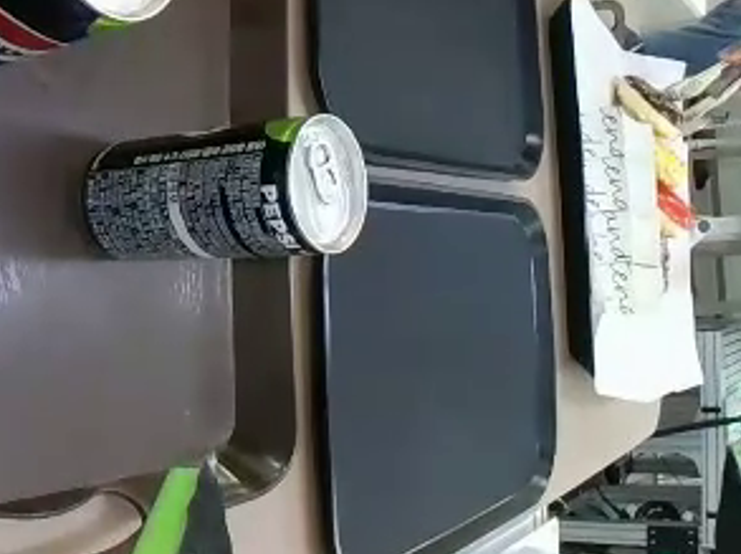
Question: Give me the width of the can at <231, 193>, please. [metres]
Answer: Somewhere near 0.049 metres.

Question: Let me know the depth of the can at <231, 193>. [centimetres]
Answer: The depth is 32.2 centimetres.

